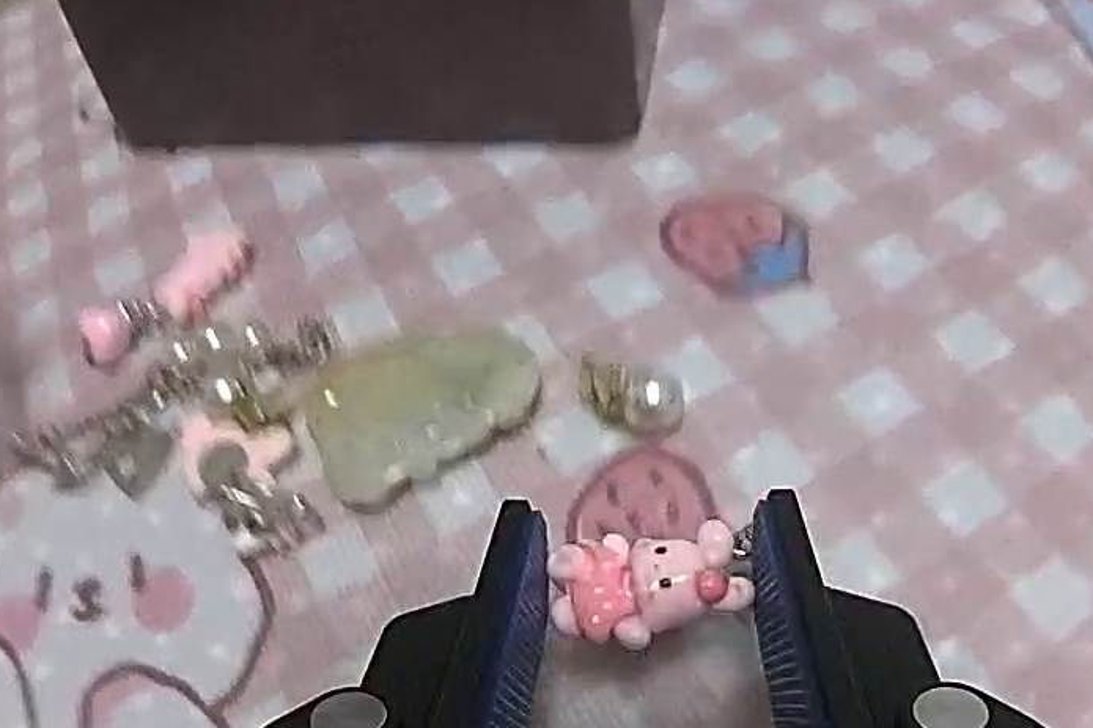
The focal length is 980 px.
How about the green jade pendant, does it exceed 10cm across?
Nope
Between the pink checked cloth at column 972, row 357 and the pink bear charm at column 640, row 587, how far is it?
About 8.3cm
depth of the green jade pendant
About 16.7cm
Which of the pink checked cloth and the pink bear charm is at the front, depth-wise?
The pink bear charm
